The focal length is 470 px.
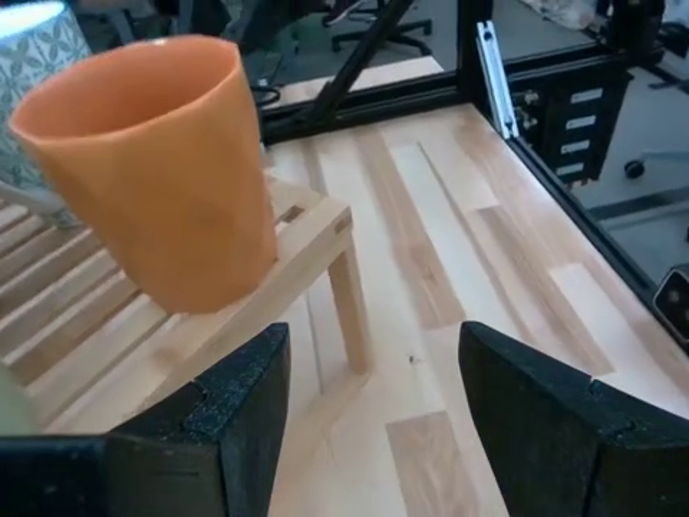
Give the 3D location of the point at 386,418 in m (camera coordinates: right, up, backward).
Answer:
(0.032, -0.120, -0.349)

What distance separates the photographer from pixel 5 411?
0.170 metres

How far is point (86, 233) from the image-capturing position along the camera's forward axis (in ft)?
0.898

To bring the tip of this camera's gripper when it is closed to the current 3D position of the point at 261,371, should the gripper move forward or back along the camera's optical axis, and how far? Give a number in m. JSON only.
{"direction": "back", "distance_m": 0.032}

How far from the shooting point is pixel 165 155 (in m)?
0.155

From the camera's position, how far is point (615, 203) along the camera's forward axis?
184.3cm

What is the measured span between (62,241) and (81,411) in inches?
5.01

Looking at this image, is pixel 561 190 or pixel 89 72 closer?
pixel 89 72

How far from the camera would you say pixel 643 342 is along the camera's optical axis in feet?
1.197

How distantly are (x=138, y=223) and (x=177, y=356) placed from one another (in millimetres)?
64

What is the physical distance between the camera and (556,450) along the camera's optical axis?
0.069 meters

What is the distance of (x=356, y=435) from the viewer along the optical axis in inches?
13.46

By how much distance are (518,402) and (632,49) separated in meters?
0.787

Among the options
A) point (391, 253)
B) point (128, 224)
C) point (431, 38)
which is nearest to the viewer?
point (128, 224)

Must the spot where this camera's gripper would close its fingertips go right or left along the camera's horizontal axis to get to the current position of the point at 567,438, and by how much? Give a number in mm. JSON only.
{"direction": "right", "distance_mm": 24}

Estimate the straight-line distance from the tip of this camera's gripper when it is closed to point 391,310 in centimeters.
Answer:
31.7

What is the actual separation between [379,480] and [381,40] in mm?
525

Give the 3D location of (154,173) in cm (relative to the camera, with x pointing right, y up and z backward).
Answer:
(-6.5, 2.9, -15.7)

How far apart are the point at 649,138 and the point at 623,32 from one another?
70.22 inches

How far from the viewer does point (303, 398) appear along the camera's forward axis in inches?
14.54

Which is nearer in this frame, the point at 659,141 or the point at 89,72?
the point at 89,72

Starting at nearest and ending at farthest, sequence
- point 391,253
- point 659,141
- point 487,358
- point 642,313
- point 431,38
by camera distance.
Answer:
point 487,358 → point 642,313 → point 391,253 → point 659,141 → point 431,38

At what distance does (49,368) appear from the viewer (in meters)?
0.206

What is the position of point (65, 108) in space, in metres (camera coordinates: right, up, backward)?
(-0.112, 0.060, -0.182)

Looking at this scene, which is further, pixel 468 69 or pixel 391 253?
pixel 468 69

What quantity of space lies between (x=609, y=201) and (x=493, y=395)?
2.053 metres

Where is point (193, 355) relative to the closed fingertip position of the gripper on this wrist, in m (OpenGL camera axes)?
(-0.074, -0.023, -0.093)
